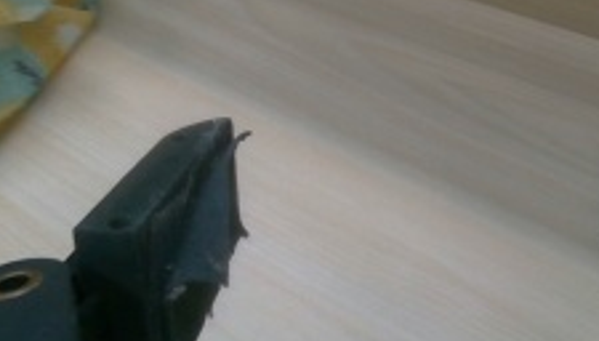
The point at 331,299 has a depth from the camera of 18.0 cm.
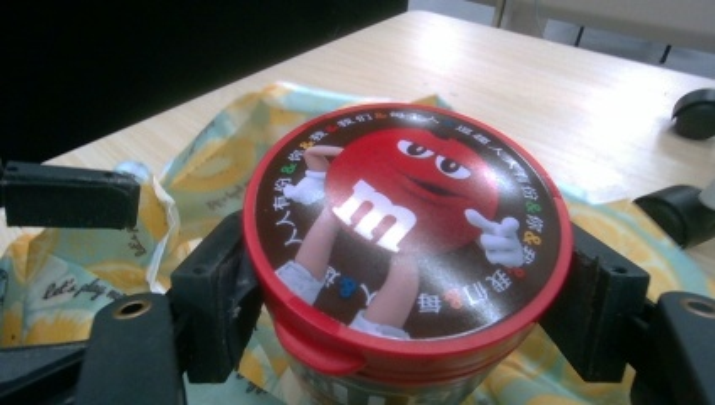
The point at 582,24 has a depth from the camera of 134.3 cm.
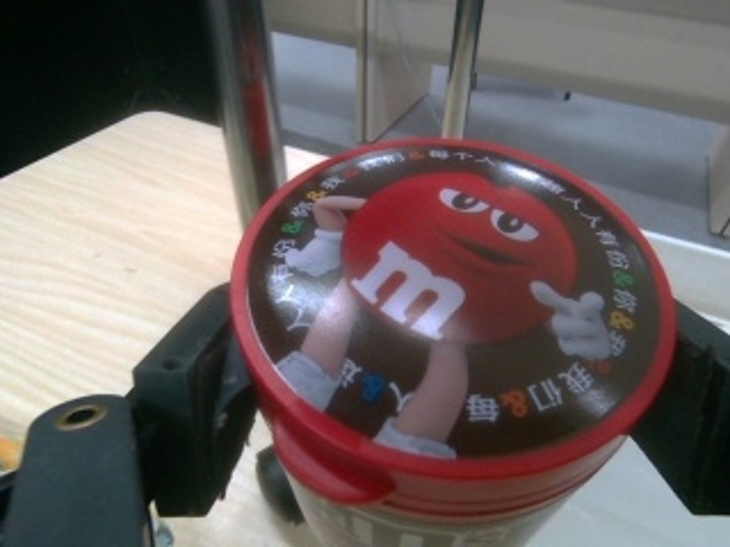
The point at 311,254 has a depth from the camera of 7.9 cm.
